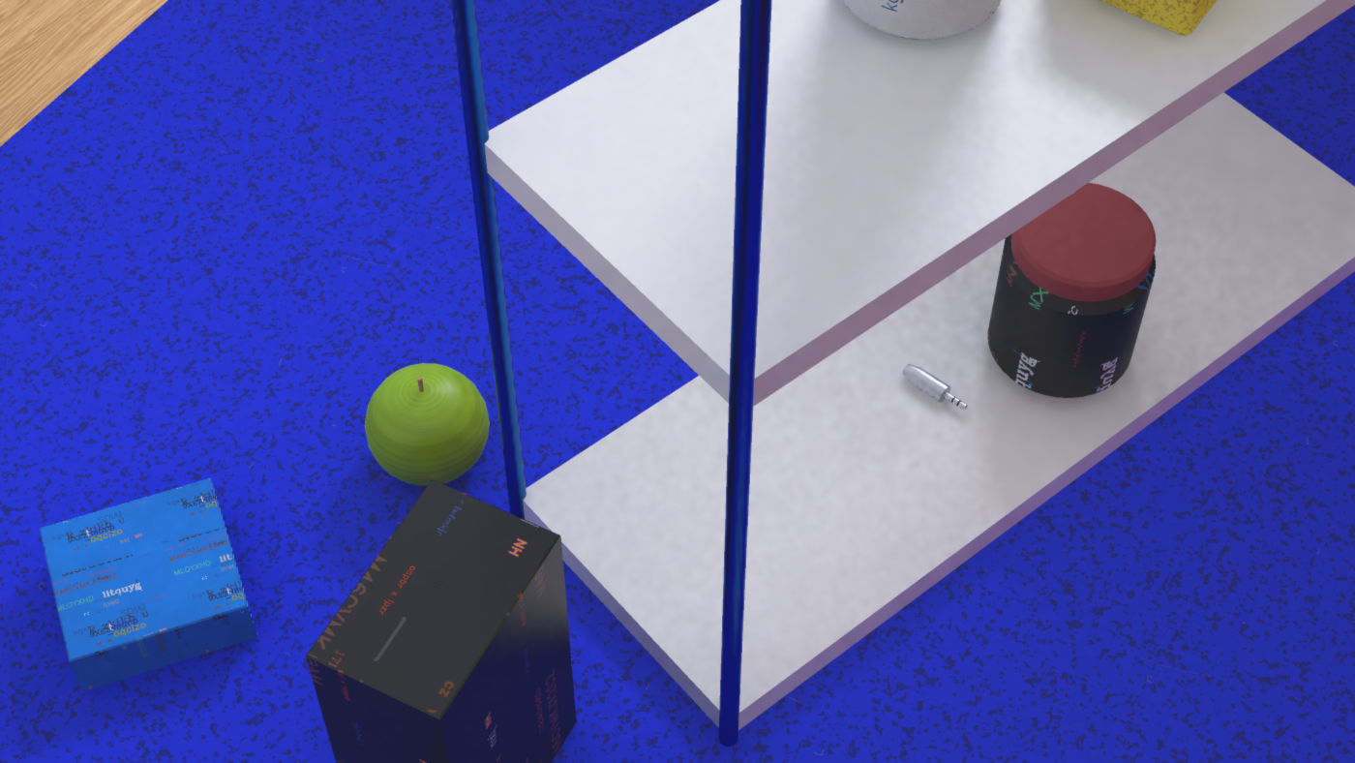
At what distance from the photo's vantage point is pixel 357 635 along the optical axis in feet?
2.765

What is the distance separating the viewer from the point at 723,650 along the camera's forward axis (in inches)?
36.51

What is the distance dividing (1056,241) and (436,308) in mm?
350

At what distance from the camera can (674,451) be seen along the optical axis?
1081 mm

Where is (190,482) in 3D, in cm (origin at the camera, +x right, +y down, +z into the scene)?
(-25.8, 5.3, 109.1)

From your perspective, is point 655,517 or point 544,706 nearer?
point 544,706

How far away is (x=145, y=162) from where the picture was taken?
4.047 feet

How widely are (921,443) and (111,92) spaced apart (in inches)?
21.75

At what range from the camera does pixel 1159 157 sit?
1210 millimetres

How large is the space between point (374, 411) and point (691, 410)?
168 millimetres

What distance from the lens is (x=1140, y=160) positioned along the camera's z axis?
1.209 m

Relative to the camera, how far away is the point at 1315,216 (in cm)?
118.2

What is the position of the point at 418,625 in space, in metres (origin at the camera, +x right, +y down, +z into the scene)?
(-0.106, 0.100, 0.846)

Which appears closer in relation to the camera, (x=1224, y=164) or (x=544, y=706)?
(x=544, y=706)

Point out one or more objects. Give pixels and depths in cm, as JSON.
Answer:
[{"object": "plug", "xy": [931, 384], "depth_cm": 109.6}]

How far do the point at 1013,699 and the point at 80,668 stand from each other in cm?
45.4

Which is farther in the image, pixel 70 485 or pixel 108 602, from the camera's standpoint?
pixel 70 485

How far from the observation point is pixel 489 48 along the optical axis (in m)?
1.293
